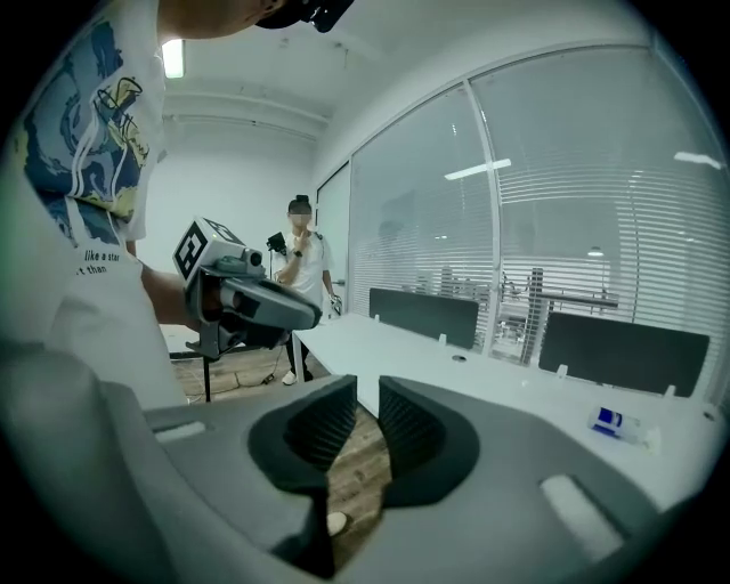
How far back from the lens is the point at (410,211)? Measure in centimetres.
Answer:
~99.7 cm
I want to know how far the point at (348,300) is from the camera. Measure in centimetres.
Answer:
~158.7 cm
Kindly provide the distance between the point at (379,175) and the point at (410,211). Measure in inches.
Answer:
~19.0 in
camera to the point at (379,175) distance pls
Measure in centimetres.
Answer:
~119.4 cm
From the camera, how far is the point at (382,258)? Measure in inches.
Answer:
~47.4 in
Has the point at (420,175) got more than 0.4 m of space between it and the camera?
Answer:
yes
